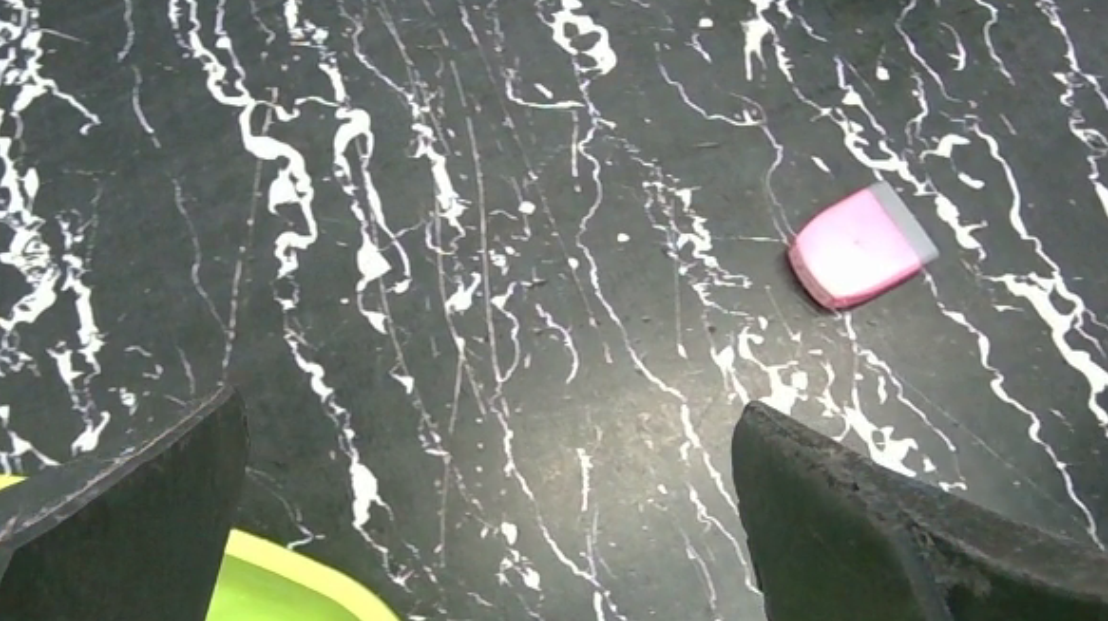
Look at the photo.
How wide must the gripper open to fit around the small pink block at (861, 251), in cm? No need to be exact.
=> about 6 cm
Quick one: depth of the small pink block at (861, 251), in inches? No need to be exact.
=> about 14 in
